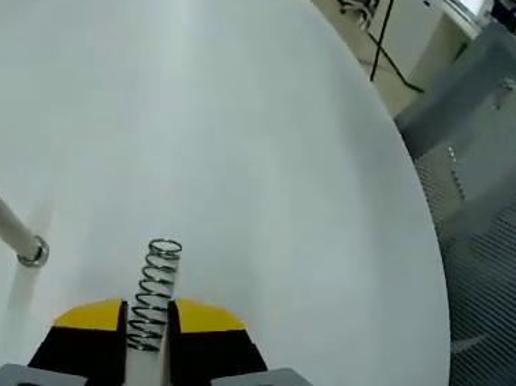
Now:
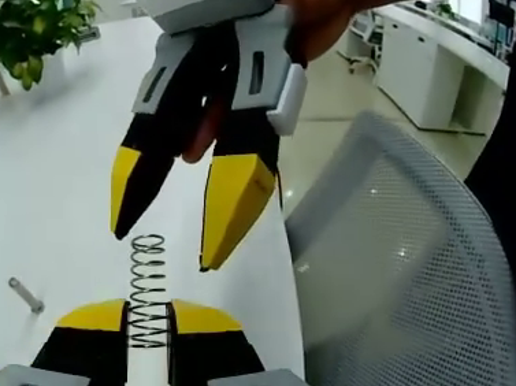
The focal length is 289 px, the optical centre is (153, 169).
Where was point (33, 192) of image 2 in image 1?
[13, 47]
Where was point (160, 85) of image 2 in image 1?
out of view
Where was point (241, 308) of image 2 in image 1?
[389, 236]
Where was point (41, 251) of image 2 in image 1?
[31, 132]
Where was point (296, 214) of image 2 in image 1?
[406, 117]
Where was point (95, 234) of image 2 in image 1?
[135, 102]
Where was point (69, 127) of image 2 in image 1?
out of view
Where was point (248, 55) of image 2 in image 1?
out of view
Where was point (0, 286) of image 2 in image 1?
out of view
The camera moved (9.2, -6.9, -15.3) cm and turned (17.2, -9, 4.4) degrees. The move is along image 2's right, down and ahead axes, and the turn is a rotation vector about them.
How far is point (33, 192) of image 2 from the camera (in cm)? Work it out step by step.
In image 1: (13, 47)
Lens distortion: too large to triangulate
Estimated depth ≈ 44.3 cm
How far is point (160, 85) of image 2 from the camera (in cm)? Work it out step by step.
In image 1: out of view, so can't triangulate
Estimated depth ≈ 16.2 cm
